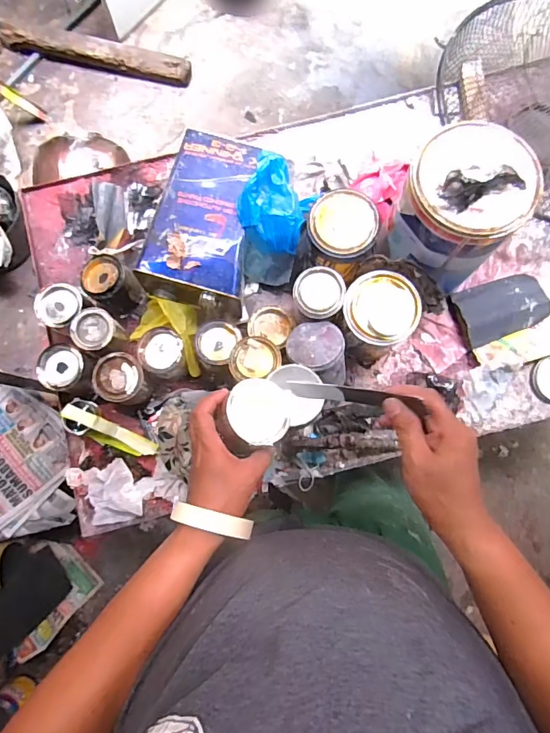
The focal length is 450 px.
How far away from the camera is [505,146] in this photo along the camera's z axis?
58.0cm

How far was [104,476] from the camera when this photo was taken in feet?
2.206

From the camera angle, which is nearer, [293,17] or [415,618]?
[415,618]

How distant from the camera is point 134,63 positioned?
160.7 centimetres

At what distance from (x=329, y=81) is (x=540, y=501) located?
1.598 meters

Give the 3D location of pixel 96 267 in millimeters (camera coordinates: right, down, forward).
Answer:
(-284, -157, 704)

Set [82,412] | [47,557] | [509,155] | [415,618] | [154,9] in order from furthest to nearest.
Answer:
[154,9]
[47,557]
[82,412]
[509,155]
[415,618]

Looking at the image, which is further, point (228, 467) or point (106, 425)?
point (106, 425)

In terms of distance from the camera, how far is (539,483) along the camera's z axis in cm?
139.4

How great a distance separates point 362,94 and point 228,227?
1.287 meters

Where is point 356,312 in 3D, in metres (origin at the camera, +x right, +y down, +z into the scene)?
(0.113, -0.075, 0.627)

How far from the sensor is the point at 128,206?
0.790 metres

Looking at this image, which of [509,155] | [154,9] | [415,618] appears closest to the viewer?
[415,618]

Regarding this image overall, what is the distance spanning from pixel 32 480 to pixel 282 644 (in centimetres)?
105.5

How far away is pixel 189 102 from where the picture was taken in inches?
63.41

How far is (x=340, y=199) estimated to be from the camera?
0.658 m

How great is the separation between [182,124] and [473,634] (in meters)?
1.694

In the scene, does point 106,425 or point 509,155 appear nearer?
point 509,155

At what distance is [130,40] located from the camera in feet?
5.463

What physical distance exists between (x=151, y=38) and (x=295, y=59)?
1.789ft

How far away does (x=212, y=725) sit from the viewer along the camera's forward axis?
0.816ft

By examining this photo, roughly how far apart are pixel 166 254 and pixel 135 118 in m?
1.193

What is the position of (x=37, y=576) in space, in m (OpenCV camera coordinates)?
(-0.688, 0.608, 1.255)
